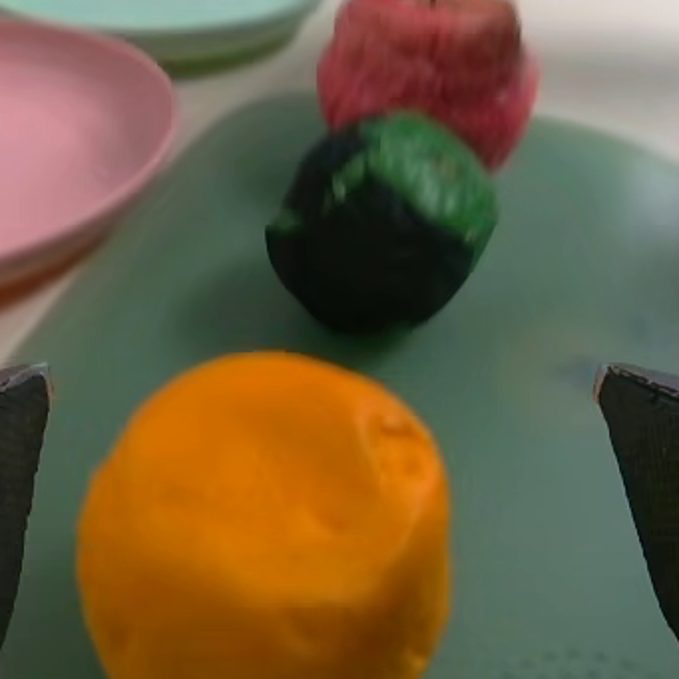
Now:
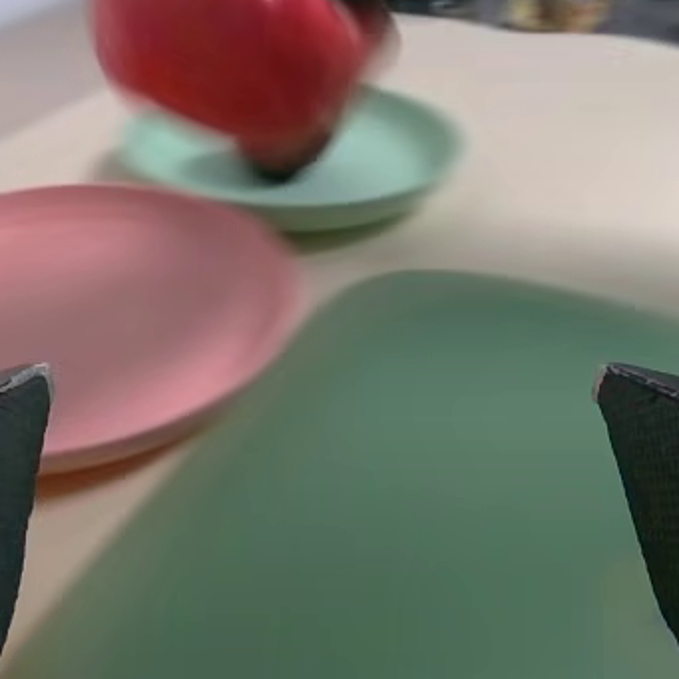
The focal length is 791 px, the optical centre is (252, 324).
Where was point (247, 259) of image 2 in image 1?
[124, 82]
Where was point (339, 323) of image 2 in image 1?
[226, 141]
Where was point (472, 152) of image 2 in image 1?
out of view
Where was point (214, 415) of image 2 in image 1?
[104, 234]
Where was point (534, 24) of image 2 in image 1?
out of view
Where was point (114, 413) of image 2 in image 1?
out of view
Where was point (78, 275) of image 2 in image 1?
out of view
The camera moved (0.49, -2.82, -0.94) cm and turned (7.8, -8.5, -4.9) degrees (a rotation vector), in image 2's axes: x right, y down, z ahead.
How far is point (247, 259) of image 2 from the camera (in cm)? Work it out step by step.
Same point in image 1: (124, 82)
Lens distortion: small
Corrected for the turn = (124, 82) rotated by (-7.8, 8.5, 4.9) degrees = (260, 193)
Shift in y = 193 - 259 = -66 px
Pixels from centre = 193 - 324 = -131 px
Depth = (focal length * move down - pixels from centre * move ahead) / shift = (791 * (-2.82) - (-131) * (-0.94)) / (-66) = (-2230.62 - 123.14) / (-66) = -2353.76 / (-66) = 35.7 cm
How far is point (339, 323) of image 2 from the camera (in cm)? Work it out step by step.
Same point in image 1: (226, 141)
Lens distortion: small
Corrected for the turn = (226, 141) rotated by (-7.8, 8.5, 4.9) degrees = (354, 254)
Shift in y = 254 - 323 = -69 px
Pixels from centre = 254 - 324 = -70 px
Depth = (focal length * move down - pixels from centre * move ahead) / shift = (791 * (-2.82) - (-70) * (-0.94)) / (-69) = (-2230.62 - 65.8) / (-69) = -2296.42 / (-69) = 33.3 cm
